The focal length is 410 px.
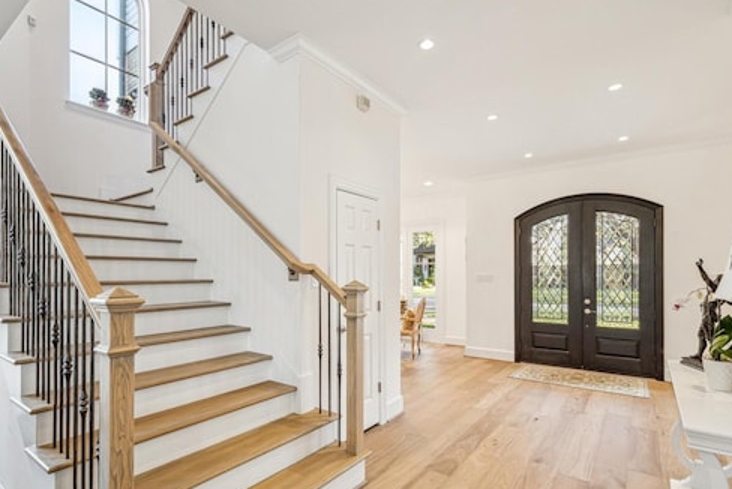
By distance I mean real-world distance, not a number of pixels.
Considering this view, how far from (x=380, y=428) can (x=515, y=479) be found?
1.18 m

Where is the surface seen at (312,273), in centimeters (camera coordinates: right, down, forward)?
(-37, 20, 274)

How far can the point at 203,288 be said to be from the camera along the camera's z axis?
3.41 m

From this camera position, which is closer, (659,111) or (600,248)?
(659,111)

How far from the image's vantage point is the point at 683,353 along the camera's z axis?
5256 mm

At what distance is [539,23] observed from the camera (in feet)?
9.27

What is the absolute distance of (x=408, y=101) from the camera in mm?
3967

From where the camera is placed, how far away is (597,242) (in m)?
5.82

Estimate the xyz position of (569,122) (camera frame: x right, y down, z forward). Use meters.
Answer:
(2.19, -1.32, 4.62)

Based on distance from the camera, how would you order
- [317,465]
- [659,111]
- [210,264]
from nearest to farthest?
[317,465] → [210,264] → [659,111]

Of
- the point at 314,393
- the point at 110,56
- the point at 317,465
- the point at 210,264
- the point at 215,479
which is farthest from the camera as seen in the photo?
the point at 110,56

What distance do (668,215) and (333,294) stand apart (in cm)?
497

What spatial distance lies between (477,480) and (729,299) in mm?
1866

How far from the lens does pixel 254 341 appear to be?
10.1 ft

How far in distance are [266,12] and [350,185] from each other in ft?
4.36

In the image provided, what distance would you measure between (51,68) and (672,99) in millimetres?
6408

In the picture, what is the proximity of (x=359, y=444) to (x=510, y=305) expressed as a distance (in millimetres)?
4442

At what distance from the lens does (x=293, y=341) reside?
285 cm

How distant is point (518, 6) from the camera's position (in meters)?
2.64

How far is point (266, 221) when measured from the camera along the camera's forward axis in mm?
3071

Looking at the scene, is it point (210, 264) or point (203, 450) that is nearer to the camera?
point (203, 450)

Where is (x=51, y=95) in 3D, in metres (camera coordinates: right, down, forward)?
(-3.49, -1.64, 4.37)

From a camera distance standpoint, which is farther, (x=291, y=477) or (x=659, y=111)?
(x=659, y=111)
